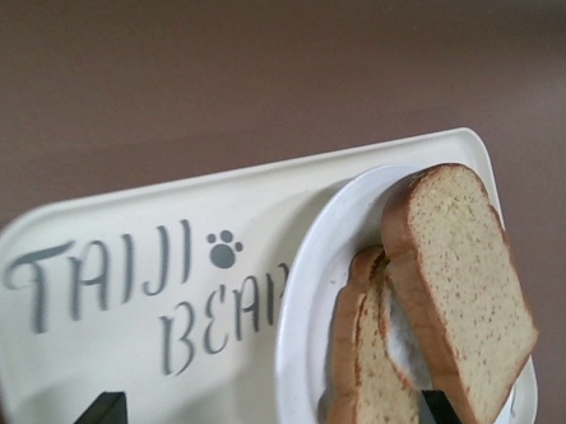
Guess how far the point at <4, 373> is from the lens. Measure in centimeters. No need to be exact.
18
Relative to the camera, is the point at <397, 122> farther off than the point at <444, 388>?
yes
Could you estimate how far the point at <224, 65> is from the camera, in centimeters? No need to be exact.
26
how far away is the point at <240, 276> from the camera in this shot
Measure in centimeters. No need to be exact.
25
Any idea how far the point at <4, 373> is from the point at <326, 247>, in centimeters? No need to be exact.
15
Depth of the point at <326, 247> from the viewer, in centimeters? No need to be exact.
26
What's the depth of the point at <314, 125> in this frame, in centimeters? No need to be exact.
30
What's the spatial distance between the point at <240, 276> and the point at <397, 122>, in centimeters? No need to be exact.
18
